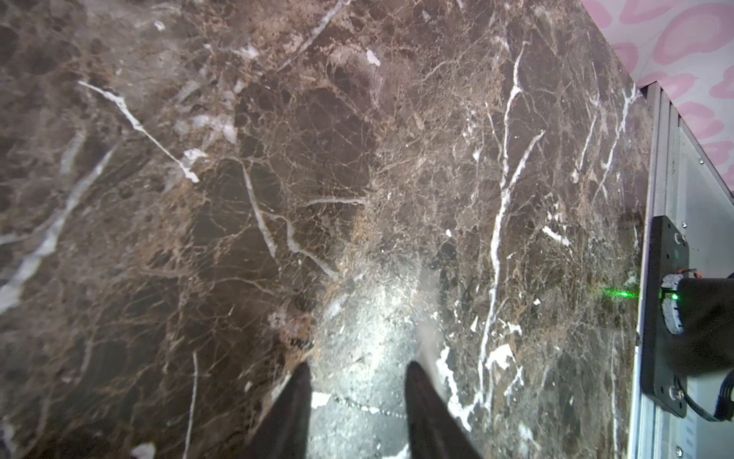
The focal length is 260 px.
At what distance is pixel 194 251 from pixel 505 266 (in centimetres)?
20.4

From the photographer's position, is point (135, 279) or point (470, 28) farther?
point (470, 28)

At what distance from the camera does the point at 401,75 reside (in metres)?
0.176

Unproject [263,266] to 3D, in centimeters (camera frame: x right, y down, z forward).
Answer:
(-4.5, 1.7, 12.4)

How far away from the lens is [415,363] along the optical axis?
15.2 centimetres

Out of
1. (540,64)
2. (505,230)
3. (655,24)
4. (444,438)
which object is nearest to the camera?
(444,438)

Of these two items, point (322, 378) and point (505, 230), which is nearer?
point (322, 378)

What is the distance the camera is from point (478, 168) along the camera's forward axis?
19.6cm

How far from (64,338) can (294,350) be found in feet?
0.277

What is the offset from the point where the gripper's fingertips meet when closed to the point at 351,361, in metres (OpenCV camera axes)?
(-0.001, 0.015, 0.042)

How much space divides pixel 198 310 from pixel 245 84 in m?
0.105

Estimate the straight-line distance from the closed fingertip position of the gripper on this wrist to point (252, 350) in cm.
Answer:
5.2

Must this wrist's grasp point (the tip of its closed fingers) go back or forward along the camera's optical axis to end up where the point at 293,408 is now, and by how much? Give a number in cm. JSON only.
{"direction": "back", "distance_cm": 2.4}

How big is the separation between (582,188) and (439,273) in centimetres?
20.6

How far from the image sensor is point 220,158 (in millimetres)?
122

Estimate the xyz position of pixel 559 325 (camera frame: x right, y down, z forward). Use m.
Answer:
(0.170, 0.075, 0.213)

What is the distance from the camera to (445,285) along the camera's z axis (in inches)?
6.66

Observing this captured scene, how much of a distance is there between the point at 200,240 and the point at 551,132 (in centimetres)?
30.4

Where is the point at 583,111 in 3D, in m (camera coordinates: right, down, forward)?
(0.249, -0.120, 0.279)

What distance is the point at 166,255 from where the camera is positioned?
0.109 m

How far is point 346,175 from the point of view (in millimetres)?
149

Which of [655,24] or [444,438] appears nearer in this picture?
[444,438]

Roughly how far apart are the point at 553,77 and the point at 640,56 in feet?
0.855

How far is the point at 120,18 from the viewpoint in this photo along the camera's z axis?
113 mm

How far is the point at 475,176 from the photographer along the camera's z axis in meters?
0.194

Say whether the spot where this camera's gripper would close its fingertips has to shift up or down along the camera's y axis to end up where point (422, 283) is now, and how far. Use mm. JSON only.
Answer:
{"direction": "up", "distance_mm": 19}

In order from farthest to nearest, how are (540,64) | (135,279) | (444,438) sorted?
(540,64)
(135,279)
(444,438)
